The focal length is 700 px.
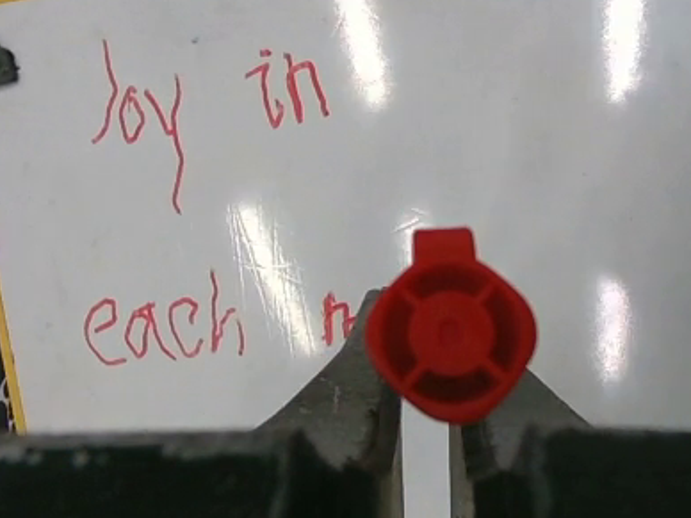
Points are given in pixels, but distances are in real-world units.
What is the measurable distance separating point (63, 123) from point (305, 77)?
12.4 centimetres

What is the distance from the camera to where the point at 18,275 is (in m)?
0.361

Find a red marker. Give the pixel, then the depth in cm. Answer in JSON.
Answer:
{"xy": [449, 349], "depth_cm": 6.6}

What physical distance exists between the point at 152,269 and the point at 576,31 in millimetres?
212

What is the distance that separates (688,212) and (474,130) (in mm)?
83

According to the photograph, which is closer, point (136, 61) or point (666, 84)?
point (666, 84)

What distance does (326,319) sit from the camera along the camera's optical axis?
0.300m

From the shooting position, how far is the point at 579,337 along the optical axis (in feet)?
0.832

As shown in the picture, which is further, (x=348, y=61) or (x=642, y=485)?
(x=348, y=61)

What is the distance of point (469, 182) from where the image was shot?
26.2 centimetres

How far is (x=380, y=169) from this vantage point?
0.280 metres

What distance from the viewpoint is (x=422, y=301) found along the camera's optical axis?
0.067 metres

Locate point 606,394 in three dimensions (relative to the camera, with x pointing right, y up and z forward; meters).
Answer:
(0.098, -0.051, 0.254)

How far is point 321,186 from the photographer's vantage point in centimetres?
29.2

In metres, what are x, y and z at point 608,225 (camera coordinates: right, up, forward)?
(0.095, 0.012, 0.242)

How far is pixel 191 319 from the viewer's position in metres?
0.327

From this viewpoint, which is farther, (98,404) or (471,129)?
(98,404)

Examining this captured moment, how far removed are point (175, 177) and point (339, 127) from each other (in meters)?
0.082
